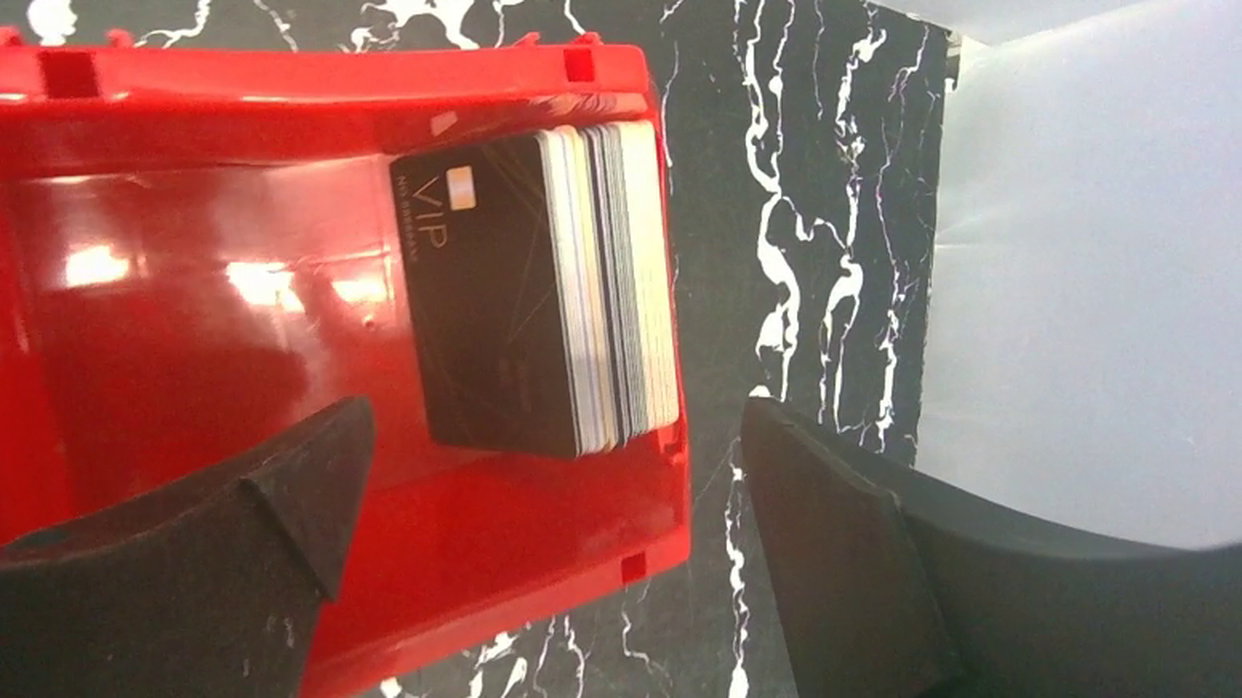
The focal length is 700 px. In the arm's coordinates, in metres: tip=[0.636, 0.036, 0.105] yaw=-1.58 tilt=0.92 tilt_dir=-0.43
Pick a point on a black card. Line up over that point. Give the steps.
Black card: pixel (476, 237)
Where the gripper would land: (466, 378)
Offset right in the picture ≈ 0.001 m
Offset up in the picture ≈ 0.039 m
Picture right, in the arm's axes = (cos(yaw), sin(yaw)) = (cos(-1.58), sin(-1.58)) = (-0.009, -1.000)
Picture up, in the arm's axes = (-sin(yaw), cos(yaw)) = (1.000, -0.009)
Move = offset right × picture right + offset up × picture up = 0.001 × (-0.009, -1.000) + 0.039 × (1.000, -0.009) = (0.039, -0.001) m
Target = tip + move = (0.636, 0.036) + (0.039, -0.001) = (0.675, 0.035) m
Length of the move = √(0.039² + (-0.001)²) = 0.039 m
Lined up before the move (within 0.02 m)? 0.039 ≥ 0.02, so no
